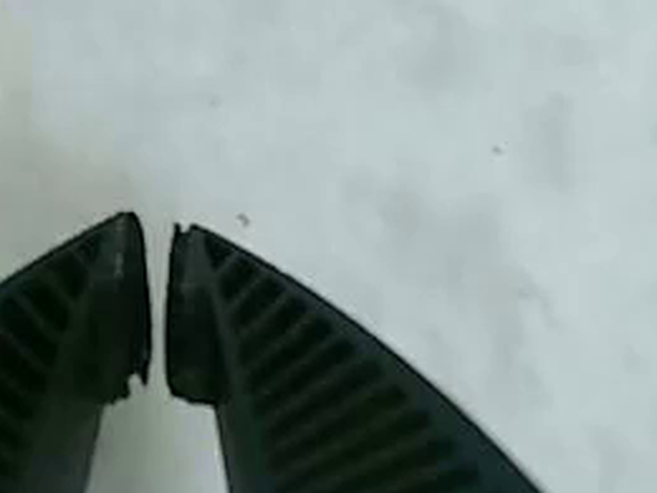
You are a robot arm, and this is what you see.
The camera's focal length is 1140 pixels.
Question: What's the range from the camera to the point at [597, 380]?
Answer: 164 millimetres.

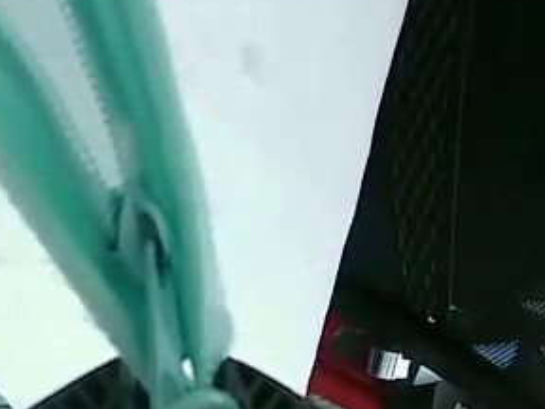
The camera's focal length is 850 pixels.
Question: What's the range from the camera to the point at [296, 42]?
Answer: 424 millimetres.

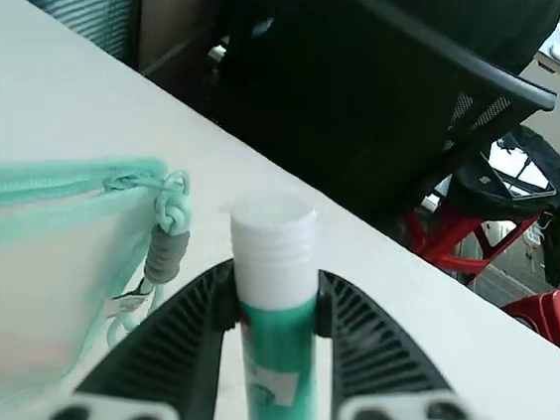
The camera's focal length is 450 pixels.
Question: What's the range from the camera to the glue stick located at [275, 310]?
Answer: 124 millimetres.

